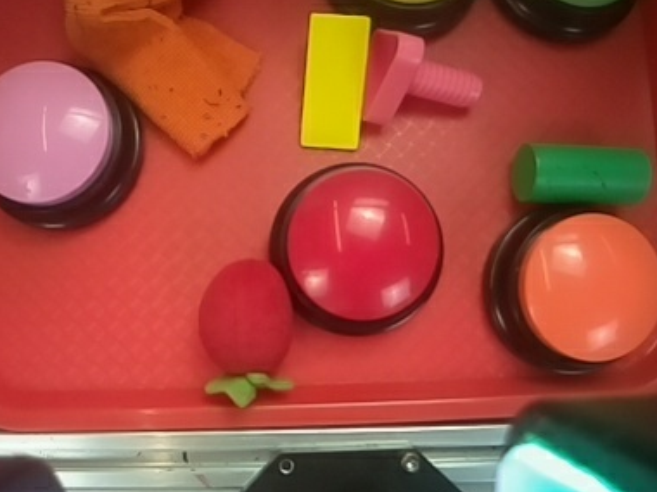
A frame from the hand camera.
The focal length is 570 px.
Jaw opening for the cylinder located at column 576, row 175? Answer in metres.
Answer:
Best guess: 0.027m.
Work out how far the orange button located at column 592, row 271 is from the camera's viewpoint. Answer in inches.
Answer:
Its depth is about 10.4in.
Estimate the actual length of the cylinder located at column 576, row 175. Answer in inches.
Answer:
I'd say 2.7in.
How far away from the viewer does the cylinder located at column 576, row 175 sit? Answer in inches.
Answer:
10.8in.
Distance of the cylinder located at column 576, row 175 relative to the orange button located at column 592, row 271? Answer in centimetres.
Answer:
About 4.8cm.
